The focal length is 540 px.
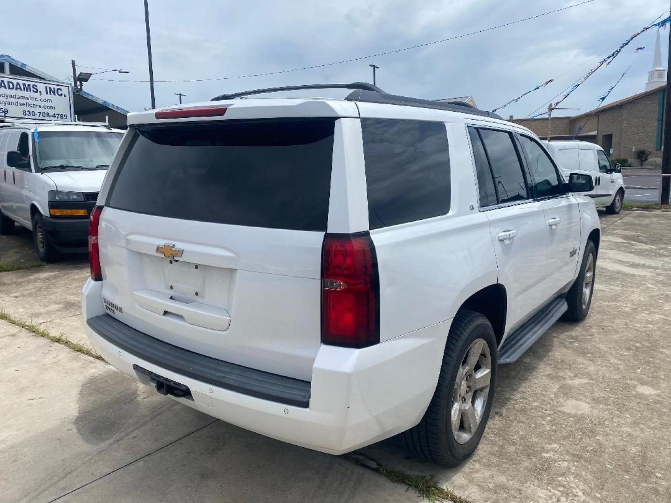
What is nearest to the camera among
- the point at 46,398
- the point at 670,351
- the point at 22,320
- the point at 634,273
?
the point at 46,398

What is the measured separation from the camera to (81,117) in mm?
23828

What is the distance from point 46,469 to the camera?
289 cm

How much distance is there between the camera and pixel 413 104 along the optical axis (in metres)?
2.76

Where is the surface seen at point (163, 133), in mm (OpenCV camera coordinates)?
(-905, -621, 2820)

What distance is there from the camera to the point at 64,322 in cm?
515

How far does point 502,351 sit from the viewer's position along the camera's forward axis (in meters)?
3.49

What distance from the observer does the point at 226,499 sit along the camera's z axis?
262cm

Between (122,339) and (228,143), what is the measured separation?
1.21m

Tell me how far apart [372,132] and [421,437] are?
1.48 metres

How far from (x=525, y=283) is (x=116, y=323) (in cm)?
252

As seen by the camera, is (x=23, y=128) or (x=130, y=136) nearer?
(x=130, y=136)

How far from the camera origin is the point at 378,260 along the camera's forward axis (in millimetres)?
2141

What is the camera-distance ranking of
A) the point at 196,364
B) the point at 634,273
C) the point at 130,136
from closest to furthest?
the point at 196,364
the point at 130,136
the point at 634,273

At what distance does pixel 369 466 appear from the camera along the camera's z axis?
286 centimetres

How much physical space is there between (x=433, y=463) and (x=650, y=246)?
8.33 metres

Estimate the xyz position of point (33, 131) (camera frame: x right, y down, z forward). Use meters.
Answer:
(-4.58, -1.83, 8.13)

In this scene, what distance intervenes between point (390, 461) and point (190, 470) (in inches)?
42.2

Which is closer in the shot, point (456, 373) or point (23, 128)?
point (456, 373)

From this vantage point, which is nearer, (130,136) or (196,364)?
(196,364)

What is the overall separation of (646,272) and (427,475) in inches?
233

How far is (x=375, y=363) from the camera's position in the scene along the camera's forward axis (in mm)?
2129

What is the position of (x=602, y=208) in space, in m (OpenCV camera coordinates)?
(7.85, -1.27, 15.79)
